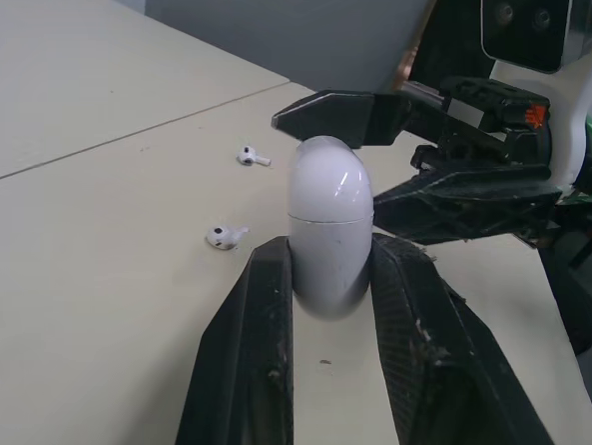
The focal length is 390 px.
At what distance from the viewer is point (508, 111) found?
0.509 ft

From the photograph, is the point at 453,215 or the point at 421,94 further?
the point at 421,94

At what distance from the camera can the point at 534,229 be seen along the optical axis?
14.4 cm

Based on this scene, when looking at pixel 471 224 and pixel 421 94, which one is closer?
pixel 471 224

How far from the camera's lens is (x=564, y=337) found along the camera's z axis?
1.008 feet

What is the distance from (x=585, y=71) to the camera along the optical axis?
0.151 metres

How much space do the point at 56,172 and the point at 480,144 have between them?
0.879 feet

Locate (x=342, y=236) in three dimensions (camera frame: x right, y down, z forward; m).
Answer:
(0.010, 0.003, 0.083)

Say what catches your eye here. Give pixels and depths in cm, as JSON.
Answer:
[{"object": "lid", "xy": [327, 175], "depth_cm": 8.4}, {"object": "earbud case", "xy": [327, 238], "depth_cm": 8.3}]

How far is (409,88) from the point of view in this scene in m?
0.187

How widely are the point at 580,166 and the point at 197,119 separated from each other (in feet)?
1.157

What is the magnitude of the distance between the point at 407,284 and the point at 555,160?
132 millimetres

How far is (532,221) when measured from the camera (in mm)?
141

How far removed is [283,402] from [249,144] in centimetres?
36.6

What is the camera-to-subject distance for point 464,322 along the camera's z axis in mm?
65

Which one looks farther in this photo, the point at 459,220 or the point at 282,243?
the point at 459,220

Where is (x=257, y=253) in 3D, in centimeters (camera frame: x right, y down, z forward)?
(-0.8, 0.7, 8.3)

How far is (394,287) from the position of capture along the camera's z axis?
2.84 inches
